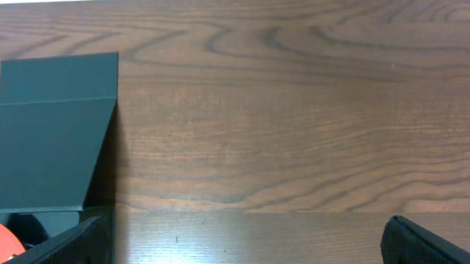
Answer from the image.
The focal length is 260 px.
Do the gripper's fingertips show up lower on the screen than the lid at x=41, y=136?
yes

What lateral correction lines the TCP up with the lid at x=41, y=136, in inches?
11.0 inches to the left

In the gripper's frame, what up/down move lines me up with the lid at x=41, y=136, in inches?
3.0 inches down

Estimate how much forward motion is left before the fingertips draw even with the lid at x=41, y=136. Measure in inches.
about 10.8 inches

